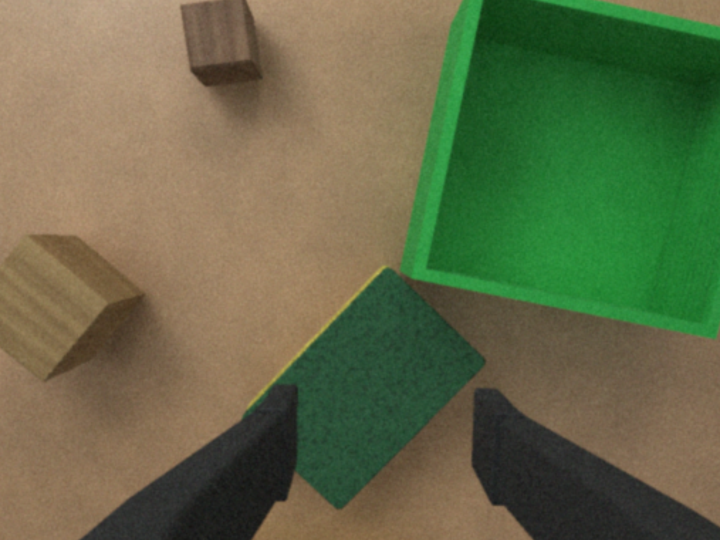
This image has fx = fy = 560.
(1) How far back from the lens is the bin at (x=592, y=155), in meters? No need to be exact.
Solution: The bin at (x=592, y=155) sits about 0.30 m away.
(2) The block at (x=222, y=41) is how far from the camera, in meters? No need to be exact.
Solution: Roughly 0.26 m.
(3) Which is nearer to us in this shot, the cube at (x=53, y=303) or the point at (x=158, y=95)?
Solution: The cube at (x=53, y=303) is closer to the camera.
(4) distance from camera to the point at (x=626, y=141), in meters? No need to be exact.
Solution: Roughly 0.30 m.
